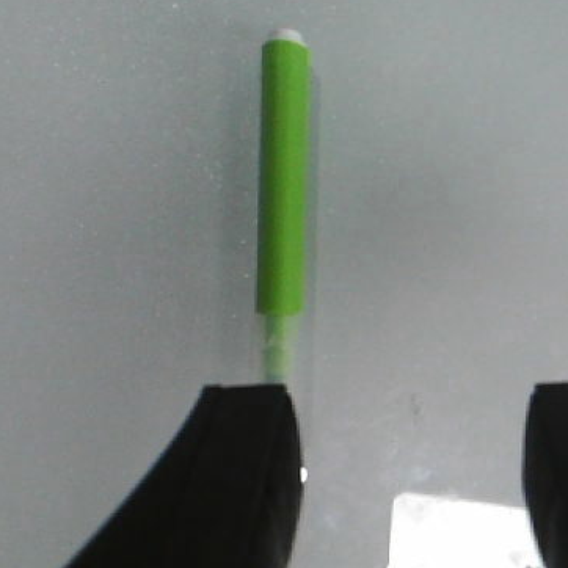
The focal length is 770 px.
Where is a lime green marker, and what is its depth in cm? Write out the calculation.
Pixel: (284, 50)
Edge pixels: (260, 205), (305, 207)
Apparent size = √((305 - 260)² + (207 - 205)²) = 45 px
Physical size ≈ 1.5 cm
Distance = focal length × physical size / apparent size = 770 × 1.5 / 45 = 25.7 cm
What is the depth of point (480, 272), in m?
0.271
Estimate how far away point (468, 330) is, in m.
0.269
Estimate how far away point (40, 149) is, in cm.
26.7
